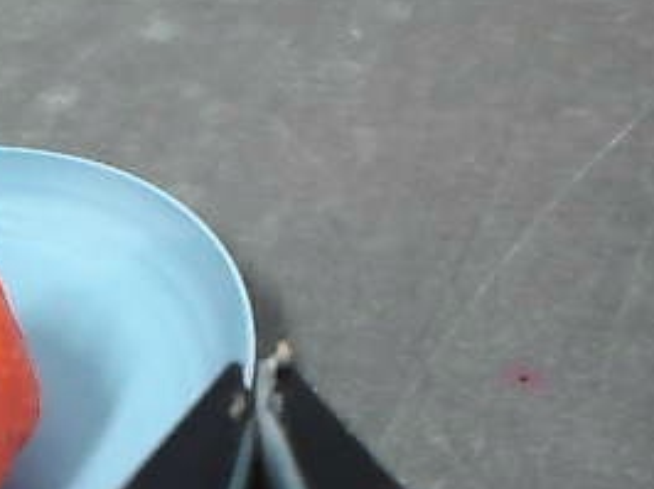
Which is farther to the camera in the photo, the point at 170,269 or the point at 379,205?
the point at 379,205

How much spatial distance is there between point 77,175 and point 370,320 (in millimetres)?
103

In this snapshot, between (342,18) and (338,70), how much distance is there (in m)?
0.045

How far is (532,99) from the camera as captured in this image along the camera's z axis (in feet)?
1.351

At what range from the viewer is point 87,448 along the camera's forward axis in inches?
11.10

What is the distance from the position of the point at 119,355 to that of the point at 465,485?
0.331 ft

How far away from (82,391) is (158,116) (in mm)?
144

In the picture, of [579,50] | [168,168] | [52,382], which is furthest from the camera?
[579,50]

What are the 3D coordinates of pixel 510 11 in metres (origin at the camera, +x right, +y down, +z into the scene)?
(0.077, -0.099, 0.470)

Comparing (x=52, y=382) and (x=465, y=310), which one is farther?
(x=465, y=310)

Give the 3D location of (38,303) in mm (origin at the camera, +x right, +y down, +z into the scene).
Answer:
(-86, 18, 326)

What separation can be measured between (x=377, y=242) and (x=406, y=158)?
4.8cm

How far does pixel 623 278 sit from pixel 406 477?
0.099 meters

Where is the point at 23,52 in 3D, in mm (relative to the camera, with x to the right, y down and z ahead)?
(-128, -81, 458)

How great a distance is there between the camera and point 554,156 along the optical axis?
38.2 cm

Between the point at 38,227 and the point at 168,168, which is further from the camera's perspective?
the point at 168,168

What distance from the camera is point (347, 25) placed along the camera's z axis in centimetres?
46.5

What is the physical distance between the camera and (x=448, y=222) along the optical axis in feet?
1.166

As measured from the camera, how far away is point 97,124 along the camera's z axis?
0.411 meters

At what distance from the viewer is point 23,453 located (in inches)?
11.09

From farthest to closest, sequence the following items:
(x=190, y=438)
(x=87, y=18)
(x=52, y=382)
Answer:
(x=87, y=18) > (x=52, y=382) > (x=190, y=438)

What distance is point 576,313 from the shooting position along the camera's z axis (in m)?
0.321

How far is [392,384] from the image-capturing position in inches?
11.84
